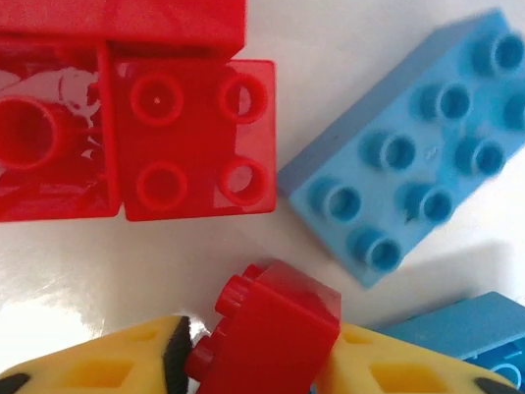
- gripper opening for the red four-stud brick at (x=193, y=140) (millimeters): 31
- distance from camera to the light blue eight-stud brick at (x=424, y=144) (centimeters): 8.8
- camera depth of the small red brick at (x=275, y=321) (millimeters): 75
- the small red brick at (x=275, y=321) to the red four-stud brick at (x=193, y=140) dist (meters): 0.039
